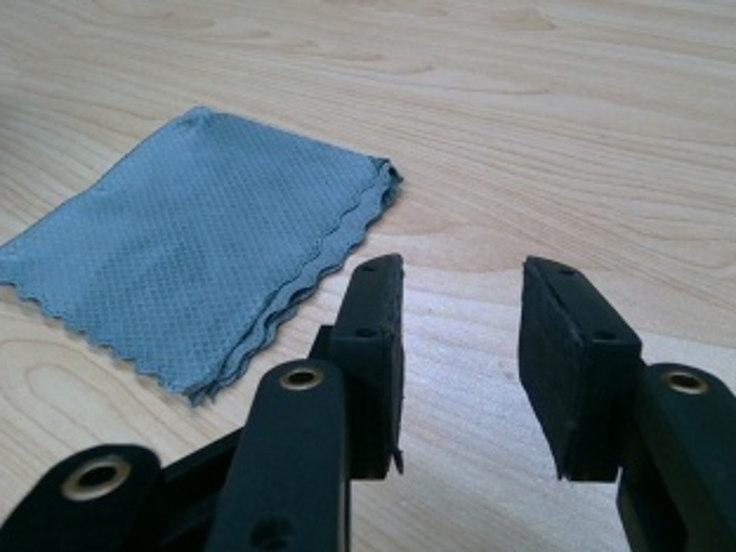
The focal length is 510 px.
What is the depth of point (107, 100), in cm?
29.4
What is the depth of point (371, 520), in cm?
14.0
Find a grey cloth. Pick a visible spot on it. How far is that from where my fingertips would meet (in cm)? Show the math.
Where the fingertips would meet: at (462, 312), depth ≈ 11.2 cm
Grey cloth: at (173, 263), depth ≈ 20.4 cm
Forward = object depth - fingertip depth = 20.4 - 11.2 = 9.2 cm
Right of the fingertips ≈ -10.8 cm
Down from the fingertips ≈ -1.4 cm
Distance = √(forward² + right² + down²) = √(9.2² + (-10.8)² + (-1.4)²) = 14.3 cm
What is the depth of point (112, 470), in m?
0.060
